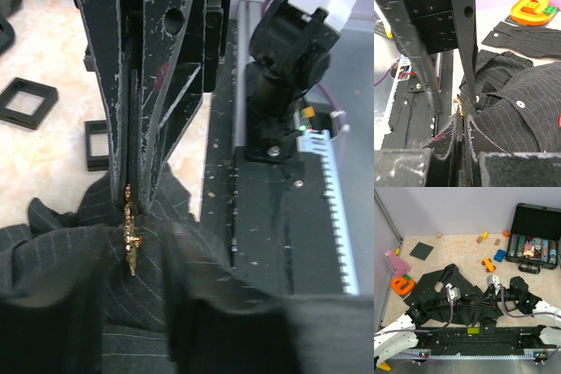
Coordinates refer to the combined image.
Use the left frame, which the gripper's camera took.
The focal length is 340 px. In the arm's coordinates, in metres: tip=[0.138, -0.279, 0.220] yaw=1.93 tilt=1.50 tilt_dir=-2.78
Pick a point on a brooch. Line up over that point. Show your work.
Brooch: pixel (131, 238)
Going straight down, the gripper lands at: (138, 231)
Error right in the picture ~ -0.003 m
Error up in the picture ~ -0.004 m
Picture right, in the arm's axes = (cos(yaw), sin(yaw)) = (cos(1.93), sin(1.93)) = (-0.352, 0.936)
Picture up, in the arm's axes = (-sin(yaw), cos(yaw)) = (-0.936, -0.352)
Move = error right * picture right + error up * picture up = -0.003 * (-0.352, 0.936) + (-0.004) * (-0.936, -0.352) = (0.005, -0.001) m
Goal = tip + move = (0.138, -0.279) + (0.005, -0.001) = (0.143, -0.280) m
Distance to move = sqrt(0.005**2 + (-0.001)**2) = 0.005 m
Lined up before moving (within 0.02 m)? 0.005 < 0.02, so yes
